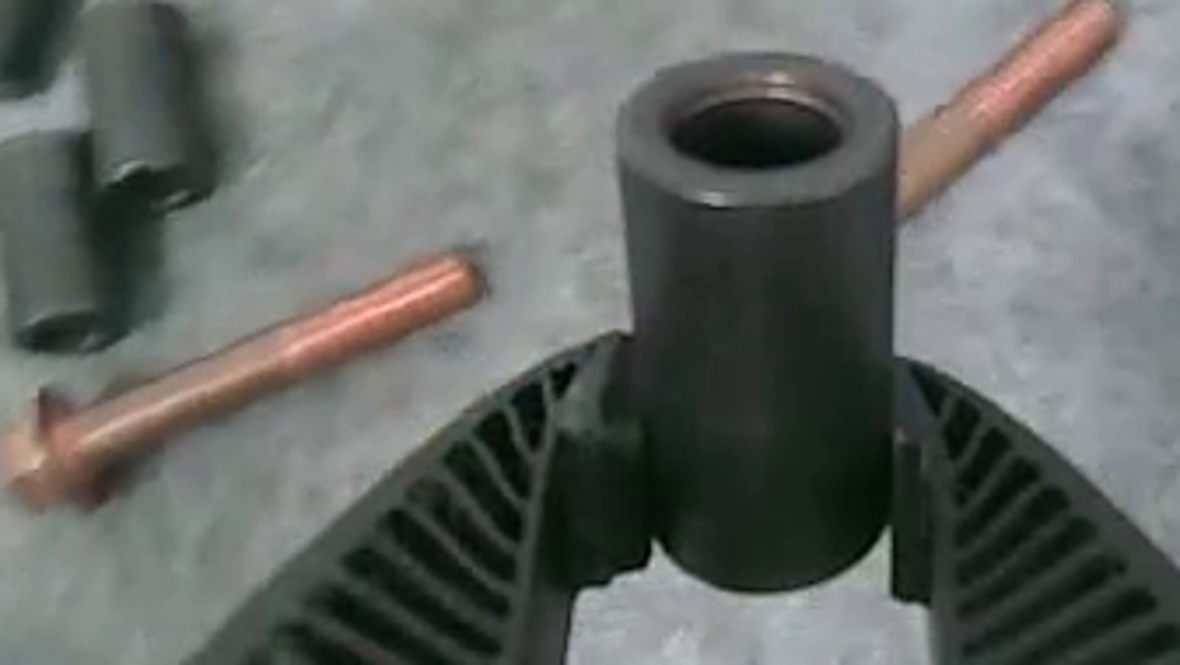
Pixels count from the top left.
Prompt: Not the length, the width: how wide is the sleeve? [inches] Format: JSON
Response: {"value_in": 0.7}

Prompt: how long the sleeve in real life
[inches] Format: JSON
Response: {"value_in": 1.6}

